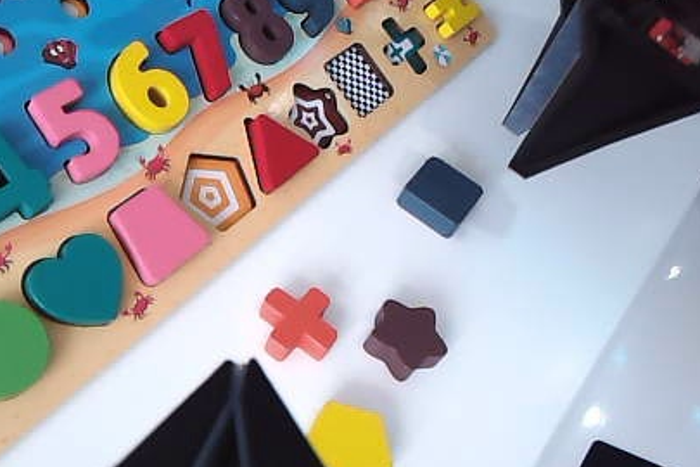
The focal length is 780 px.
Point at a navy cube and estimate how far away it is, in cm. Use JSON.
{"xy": [438, 196], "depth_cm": 39.5}
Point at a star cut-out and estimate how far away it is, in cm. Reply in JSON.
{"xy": [403, 339], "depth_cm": 36.7}
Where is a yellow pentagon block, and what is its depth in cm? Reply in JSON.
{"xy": [350, 441], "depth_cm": 34.6}
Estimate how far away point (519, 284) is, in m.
0.42
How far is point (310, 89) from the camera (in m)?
0.41
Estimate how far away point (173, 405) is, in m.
0.34
